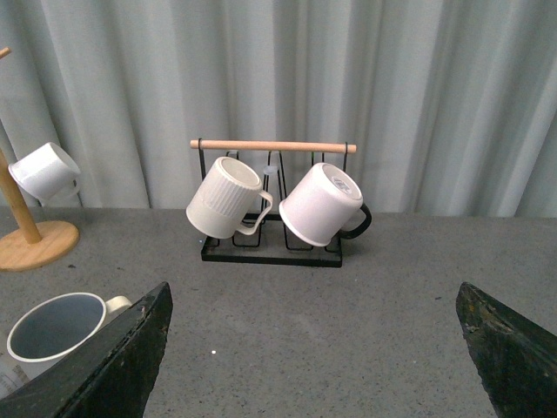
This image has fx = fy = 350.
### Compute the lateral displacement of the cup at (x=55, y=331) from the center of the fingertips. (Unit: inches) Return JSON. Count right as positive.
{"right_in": -9.5}

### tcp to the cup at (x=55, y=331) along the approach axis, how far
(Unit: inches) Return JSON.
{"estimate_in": 6.7}

